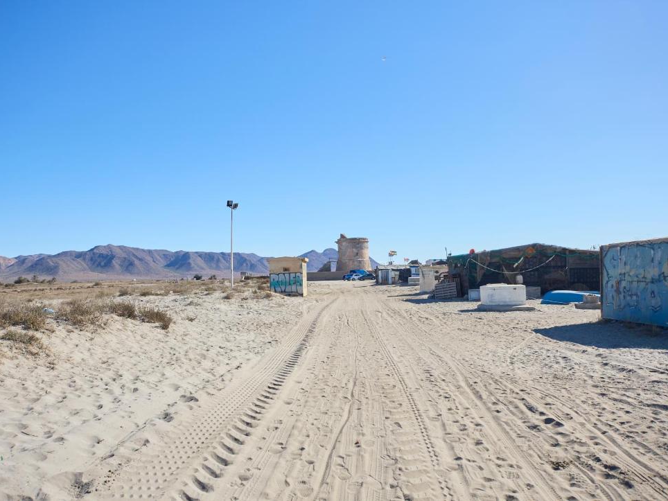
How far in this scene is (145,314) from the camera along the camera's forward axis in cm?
1142

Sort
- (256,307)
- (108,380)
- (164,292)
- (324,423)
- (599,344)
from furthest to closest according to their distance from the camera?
(164,292) → (256,307) → (599,344) → (108,380) → (324,423)

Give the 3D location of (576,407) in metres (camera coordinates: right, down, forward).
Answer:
(3.10, 2.01, 5.50)

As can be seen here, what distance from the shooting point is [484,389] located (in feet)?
21.3

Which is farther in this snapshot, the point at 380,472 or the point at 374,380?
the point at 374,380

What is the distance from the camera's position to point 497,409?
556 centimetres

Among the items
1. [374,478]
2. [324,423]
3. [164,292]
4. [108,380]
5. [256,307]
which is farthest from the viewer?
[164,292]

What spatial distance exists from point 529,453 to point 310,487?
86.6 inches

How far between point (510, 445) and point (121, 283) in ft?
227

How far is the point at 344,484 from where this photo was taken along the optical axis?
377 centimetres

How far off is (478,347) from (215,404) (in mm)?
6444

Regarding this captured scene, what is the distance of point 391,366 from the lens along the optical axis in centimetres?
818

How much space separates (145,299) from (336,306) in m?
9.27

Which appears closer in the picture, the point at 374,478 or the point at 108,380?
the point at 374,478

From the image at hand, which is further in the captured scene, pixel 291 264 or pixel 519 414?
pixel 291 264

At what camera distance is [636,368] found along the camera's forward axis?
717 centimetres

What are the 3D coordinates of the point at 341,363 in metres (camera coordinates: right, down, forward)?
(0.16, 2.25, 8.64)

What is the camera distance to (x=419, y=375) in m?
7.46

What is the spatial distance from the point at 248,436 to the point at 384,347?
5.89m

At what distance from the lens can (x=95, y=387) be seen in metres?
6.43

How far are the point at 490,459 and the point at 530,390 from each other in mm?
2598

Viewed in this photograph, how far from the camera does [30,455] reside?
413 cm

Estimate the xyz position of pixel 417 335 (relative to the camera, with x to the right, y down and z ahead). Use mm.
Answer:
(2366, 2400, 12263)
